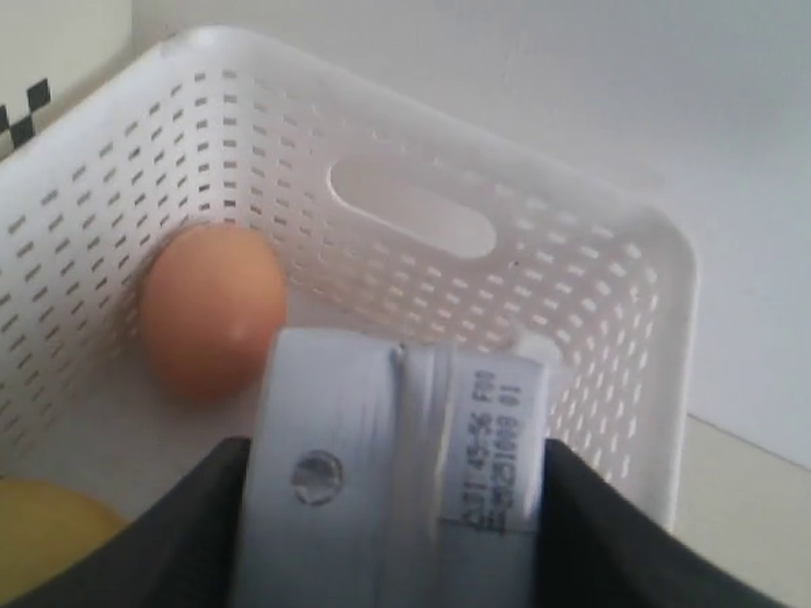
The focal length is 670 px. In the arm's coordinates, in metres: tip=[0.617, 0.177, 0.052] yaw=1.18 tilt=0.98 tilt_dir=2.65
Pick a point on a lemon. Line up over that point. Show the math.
Lemon: pixel (23, 546)
Spot straight below the gripper: (396, 487)
Offset right in the image ≈ -0.067 m
Offset up in the image ≈ -0.006 m
Image right, in the arm's axes = (cos(yaw), sin(yaw)) = (cos(1.18), sin(1.18)) = (0.381, 0.925)
Image up, in the arm's axes = (-sin(yaw), cos(yaw)) = (-0.925, 0.381)
Move = offset right × image right + offset up × image up = -0.067 × (0.381, 0.925) + (-0.006) × (-0.925, 0.381) = (-0.020, -0.064) m
Target = tip + move = (0.617, 0.177) + (-0.020, -0.064) = (0.597, 0.113) m
Distance to move = √((-0.020)² + (-0.064)²) = 0.067 m
Lined up to begin with (within 0.02 m)? 0.067 ≥ 0.02, so no
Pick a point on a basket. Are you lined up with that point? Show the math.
Basket: pixel (404, 136)
Spot straight below the gripper: (396, 487)
Offset right in the image ≈ 0.003 m
Offset up in the image ≈ 0.100 m
Image right, in the arm's axes = (cos(yaw), sin(yaw)) = (cos(1.18), sin(1.18)) = (0.381, 0.925)
Image up, in the arm's axes = (-sin(yaw), cos(yaw)) = (-0.925, 0.381)
Move = offset right × image right + offset up × image up = 0.003 × (0.381, 0.925) + 0.100 × (-0.925, 0.381) = (-0.091, 0.041) m
Target = tip + move = (0.617, 0.177) + (-0.091, 0.041) = (0.526, 0.218) m
Distance to move = √((-0.091)² + 0.041²) = 0.100 m
Lined up (within 0.02 m)? 0.100 ≥ 0.02, so no
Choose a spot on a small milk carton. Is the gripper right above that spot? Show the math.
Small milk carton: pixel (365, 546)
Spot straight below the gripper: (396, 487)
Offset right in the image ≈ -0.008 m
Offset up in the image ≈ -0.016 m
Image right, in the arm's axes = (cos(yaw), sin(yaw)) = (cos(1.18), sin(1.18)) = (0.381, 0.925)
Image up, in the arm's axes = (-sin(yaw), cos(yaw)) = (-0.925, 0.381)
Move = offset right × image right + offset up × image up = -0.008 × (0.381, 0.925) + (-0.016) × (-0.925, 0.381) = (0.012, -0.013) m
Target = tip + move = (0.617, 0.177) + (0.012, -0.013) = (0.629, 0.164) m
Distance to move = √(0.012² + (-0.013)²) = 0.018 m
Lined up (within 0.02 m)? 0.018 < 0.02, so yes
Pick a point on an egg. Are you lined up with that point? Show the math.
Egg: pixel (211, 310)
Spot straight below the gripper: (396, 487)
Offset right in the image ≈ -0.043 m
Offset up in the image ≈ 0.065 m
Image right, in the arm's axes = (cos(yaw), sin(yaw)) = (cos(1.18), sin(1.18)) = (0.381, 0.925)
Image up, in the arm's axes = (-sin(yaw), cos(yaw)) = (-0.925, 0.381)
Move = offset right × image right + offset up × image up = -0.043 × (0.381, 0.925) + 0.065 × (-0.925, 0.381) = (-0.077, -0.015) m
Target = tip + move = (0.617, 0.177) + (-0.077, -0.015) = (0.540, 0.162) m
Distance to move = √((-0.077)² + (-0.015)²) = 0.078 m
Lined up (within 0.02 m)? 0.078 ≥ 0.02, so no
